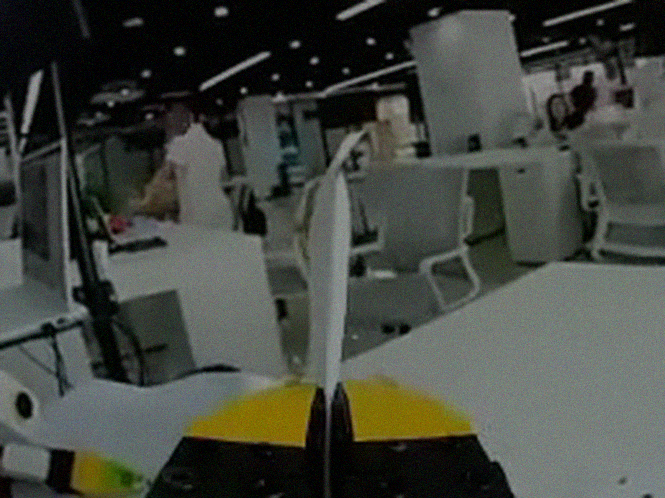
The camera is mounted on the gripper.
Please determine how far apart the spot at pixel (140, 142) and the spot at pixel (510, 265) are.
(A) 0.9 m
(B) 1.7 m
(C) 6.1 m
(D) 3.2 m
D
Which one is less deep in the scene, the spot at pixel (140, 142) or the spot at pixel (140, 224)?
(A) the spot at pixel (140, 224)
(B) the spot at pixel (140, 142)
A
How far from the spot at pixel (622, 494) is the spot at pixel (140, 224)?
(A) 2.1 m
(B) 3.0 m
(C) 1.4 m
B
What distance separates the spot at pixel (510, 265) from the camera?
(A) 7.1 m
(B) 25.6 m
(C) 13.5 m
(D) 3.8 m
D
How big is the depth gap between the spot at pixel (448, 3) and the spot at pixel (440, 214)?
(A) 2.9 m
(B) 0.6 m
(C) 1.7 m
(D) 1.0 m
A
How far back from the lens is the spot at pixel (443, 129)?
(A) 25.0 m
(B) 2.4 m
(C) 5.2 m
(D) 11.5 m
C
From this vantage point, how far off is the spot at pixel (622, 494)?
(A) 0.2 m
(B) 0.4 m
B
